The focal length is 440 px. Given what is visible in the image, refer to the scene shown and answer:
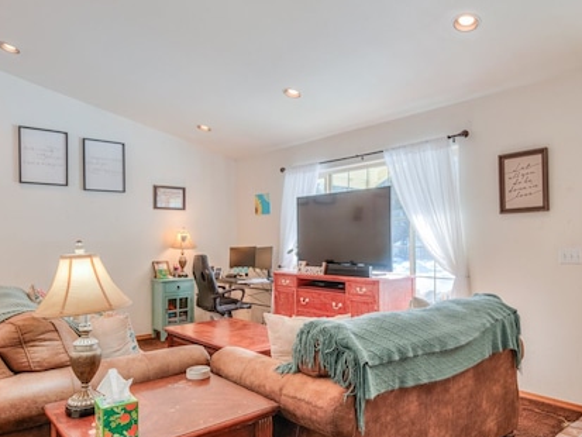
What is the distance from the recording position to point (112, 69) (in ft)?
13.8

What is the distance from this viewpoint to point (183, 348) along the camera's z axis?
87.7 inches

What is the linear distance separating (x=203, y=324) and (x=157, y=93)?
2.37 meters

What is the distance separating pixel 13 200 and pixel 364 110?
3.66 metres

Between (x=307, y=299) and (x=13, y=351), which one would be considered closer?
(x=13, y=351)

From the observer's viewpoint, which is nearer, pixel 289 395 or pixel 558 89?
pixel 289 395

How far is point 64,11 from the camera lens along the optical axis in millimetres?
3389

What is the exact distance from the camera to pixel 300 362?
179cm

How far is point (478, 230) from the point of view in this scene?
138 inches

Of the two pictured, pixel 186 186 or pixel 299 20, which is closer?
pixel 299 20

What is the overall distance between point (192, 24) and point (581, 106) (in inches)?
110

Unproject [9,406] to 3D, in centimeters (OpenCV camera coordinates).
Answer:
(-106, 72, 176)

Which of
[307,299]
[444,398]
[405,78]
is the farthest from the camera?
[307,299]

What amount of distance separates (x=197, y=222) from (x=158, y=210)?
0.55 meters

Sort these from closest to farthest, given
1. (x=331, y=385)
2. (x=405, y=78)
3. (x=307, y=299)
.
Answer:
1. (x=331, y=385)
2. (x=405, y=78)
3. (x=307, y=299)

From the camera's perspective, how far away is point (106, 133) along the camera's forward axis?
5.39 metres

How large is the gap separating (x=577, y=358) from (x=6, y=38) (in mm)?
5141

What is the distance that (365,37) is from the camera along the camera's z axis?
298 centimetres

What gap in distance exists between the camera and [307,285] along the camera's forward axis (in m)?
4.47

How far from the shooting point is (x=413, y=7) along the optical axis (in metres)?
2.58

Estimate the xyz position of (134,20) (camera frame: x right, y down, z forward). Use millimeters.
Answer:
(-1084, -1391, 3314)

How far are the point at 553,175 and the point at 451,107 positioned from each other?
1.08 meters

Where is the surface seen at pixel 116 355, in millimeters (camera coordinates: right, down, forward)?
(-895, 718, 2358)
